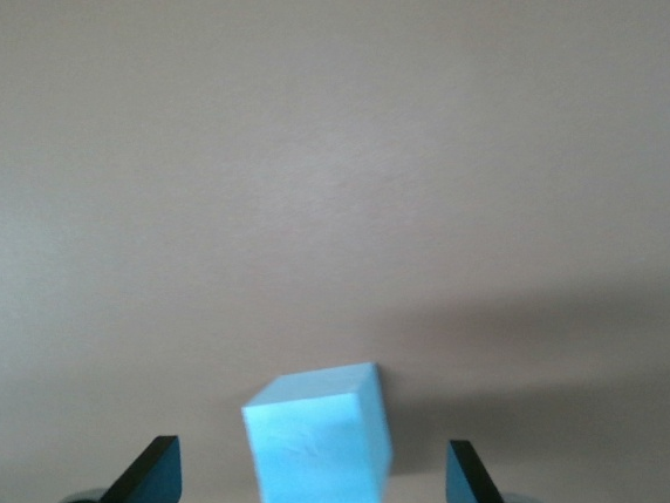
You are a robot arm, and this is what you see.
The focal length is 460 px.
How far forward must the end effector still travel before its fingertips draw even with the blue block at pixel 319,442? 6.4 centimetres
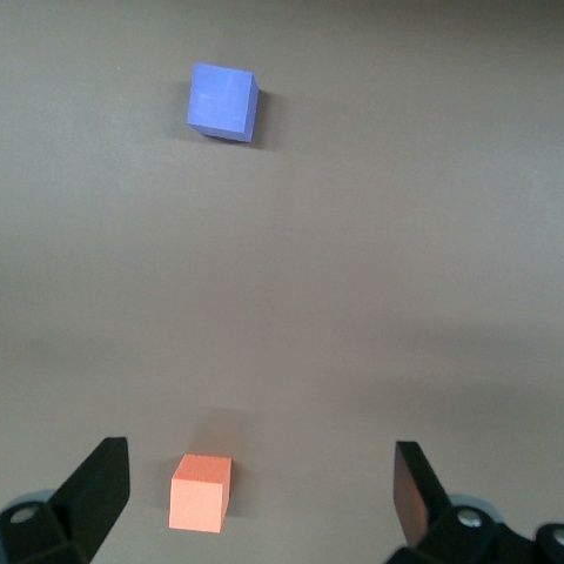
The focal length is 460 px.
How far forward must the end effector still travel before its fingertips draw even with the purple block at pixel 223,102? 32.0 centimetres
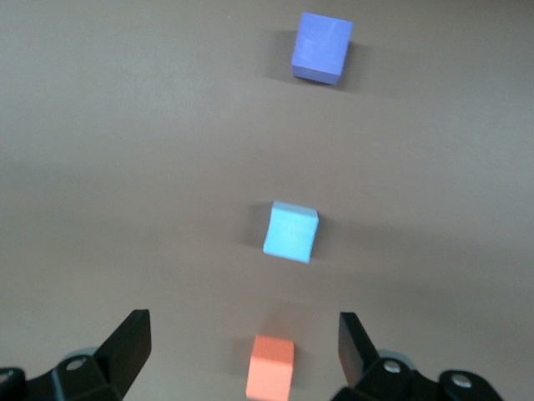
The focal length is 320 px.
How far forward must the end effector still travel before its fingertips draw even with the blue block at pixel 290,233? 25.8 centimetres
